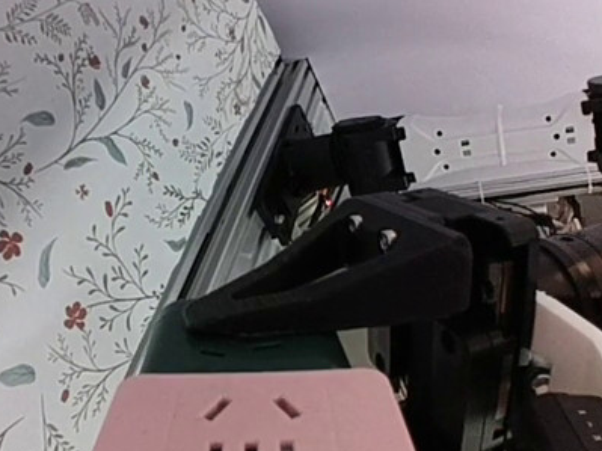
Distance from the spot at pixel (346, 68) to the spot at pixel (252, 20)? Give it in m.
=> approximately 0.191 m
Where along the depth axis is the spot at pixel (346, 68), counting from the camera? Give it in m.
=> approximately 0.735 m
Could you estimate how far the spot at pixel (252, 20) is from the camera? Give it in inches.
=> approximately 23.3 in
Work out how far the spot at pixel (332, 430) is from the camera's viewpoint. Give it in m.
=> approximately 0.086 m
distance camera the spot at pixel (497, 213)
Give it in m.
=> approximately 0.153 m
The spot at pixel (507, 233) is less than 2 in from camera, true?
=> no
